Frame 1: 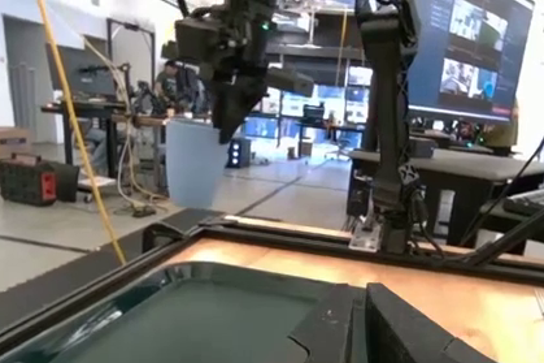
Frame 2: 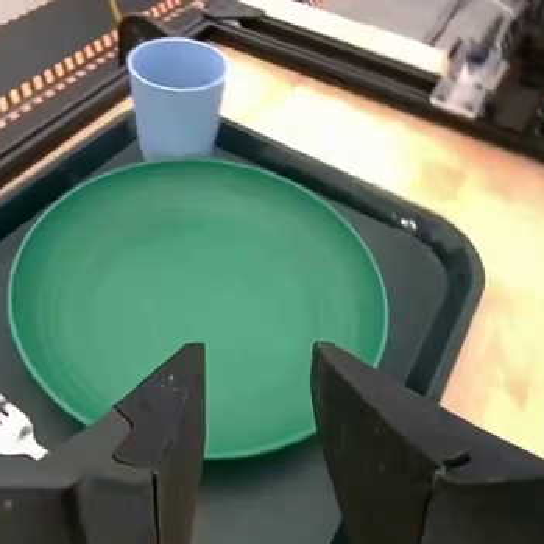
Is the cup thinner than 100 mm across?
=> yes
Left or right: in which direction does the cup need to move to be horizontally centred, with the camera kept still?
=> right
